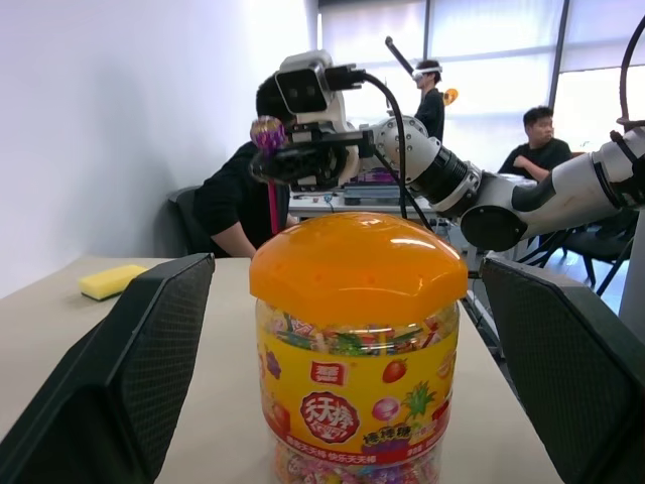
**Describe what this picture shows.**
A plastic jar of candy stands on a table between two black gripper fingers, with a robot arm holding a purple-wrapped lollipop behind it and several people in the background.

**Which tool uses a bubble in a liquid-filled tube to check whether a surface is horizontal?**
A spirit level

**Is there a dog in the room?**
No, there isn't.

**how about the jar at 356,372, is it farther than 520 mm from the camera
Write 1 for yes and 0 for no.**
0

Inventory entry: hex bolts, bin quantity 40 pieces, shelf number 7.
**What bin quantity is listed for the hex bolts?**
The listed bin quantity is 40 pieces.

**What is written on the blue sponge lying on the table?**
The sponge is yellow, with no visible writing.

